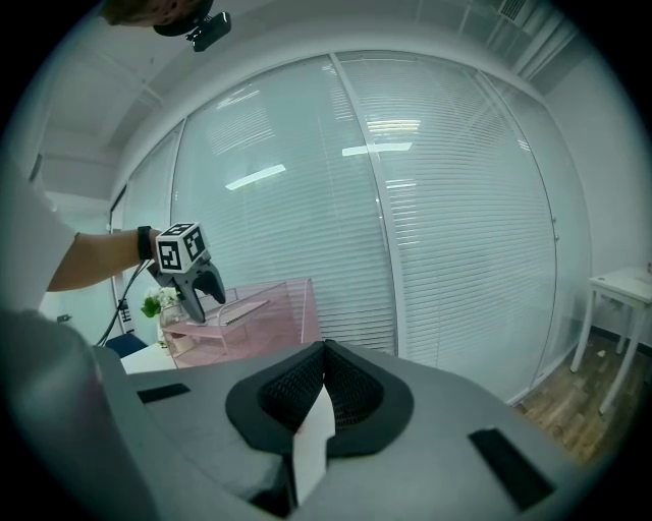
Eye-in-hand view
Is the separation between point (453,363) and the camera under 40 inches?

yes

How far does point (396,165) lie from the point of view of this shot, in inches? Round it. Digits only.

19

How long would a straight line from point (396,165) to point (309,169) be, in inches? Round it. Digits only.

13

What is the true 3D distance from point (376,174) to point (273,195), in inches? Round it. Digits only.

15

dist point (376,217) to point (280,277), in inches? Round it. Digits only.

16

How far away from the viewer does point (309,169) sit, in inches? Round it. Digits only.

21

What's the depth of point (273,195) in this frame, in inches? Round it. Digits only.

22

